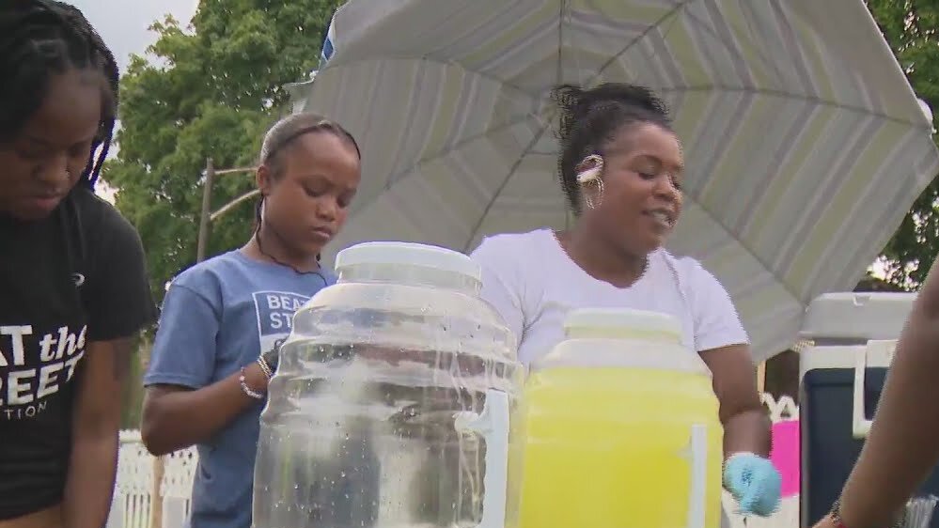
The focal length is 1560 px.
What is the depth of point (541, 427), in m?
1.863
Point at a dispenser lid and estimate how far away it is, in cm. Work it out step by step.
Location: (407, 256)
Edge pixels: (338, 253), (479, 266)
Apparent size = √((479 - 338)² + (266 - 253)²) = 142 px
Real size ≈ 15.9 cm
Depth = focal length × real size / apparent size = 1560 × 15.9 / 142 = 174.7 cm
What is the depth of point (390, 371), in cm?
172.7
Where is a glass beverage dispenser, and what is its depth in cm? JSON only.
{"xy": [615, 488], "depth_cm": 182.1}
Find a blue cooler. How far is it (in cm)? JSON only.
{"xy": [850, 415], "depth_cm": 238.9}
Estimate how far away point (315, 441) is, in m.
1.736
